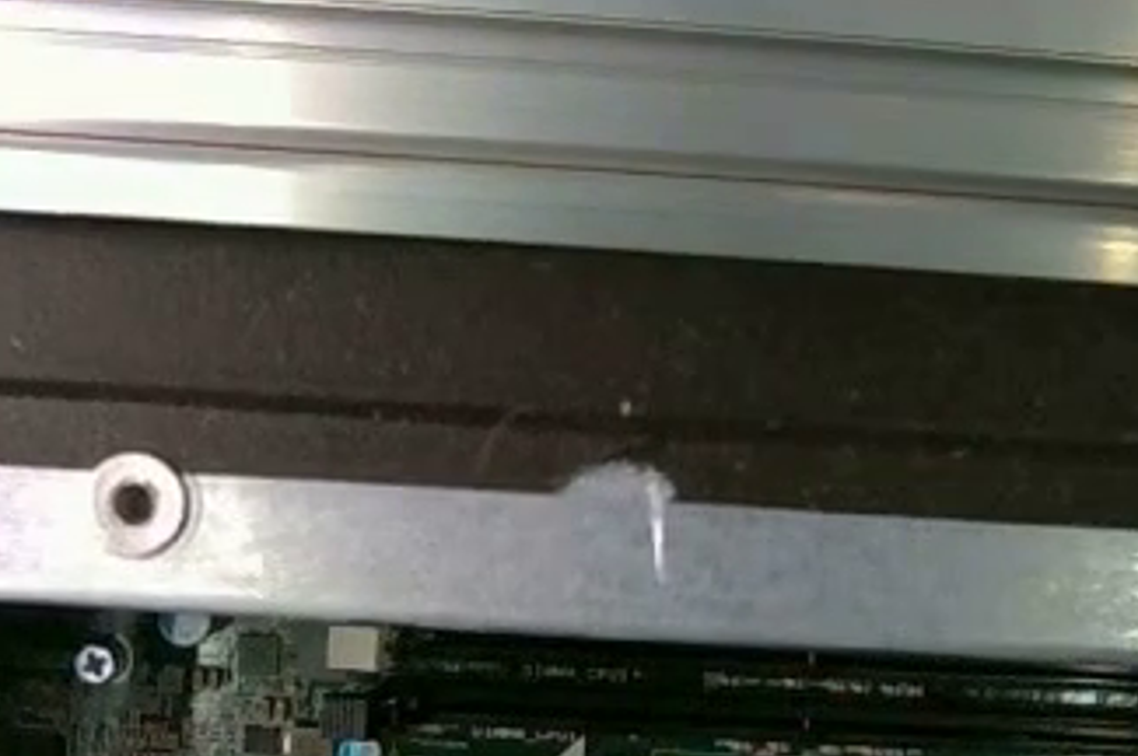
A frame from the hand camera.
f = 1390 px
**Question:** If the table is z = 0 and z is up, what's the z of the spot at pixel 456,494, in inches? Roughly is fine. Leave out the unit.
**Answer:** 7

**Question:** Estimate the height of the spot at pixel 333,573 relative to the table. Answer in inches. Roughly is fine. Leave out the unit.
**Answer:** 7

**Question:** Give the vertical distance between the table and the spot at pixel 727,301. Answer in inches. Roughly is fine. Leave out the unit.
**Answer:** 7

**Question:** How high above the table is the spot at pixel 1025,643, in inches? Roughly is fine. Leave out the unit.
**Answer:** 7

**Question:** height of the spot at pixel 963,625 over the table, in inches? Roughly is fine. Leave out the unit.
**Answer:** 7

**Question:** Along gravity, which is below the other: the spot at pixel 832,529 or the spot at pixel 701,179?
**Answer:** spot at pixel 701,179

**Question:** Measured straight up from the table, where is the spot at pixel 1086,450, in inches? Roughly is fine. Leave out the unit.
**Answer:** 7

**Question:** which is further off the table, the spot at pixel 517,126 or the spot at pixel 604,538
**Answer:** spot at pixel 604,538

